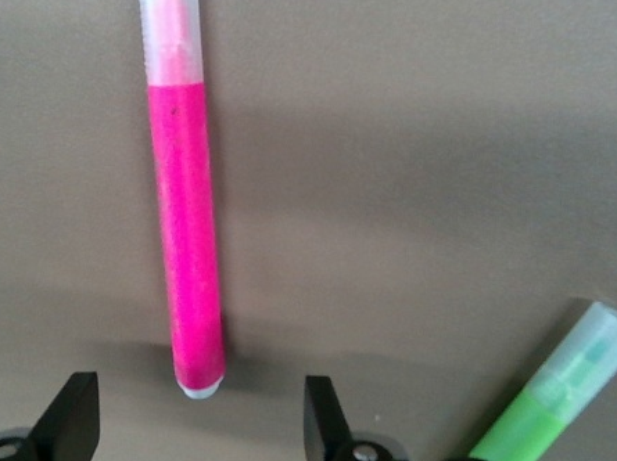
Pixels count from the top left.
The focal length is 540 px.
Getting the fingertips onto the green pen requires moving 10.8 centimeters right, 0.3 centimeters down and 0.4 centimeters back.
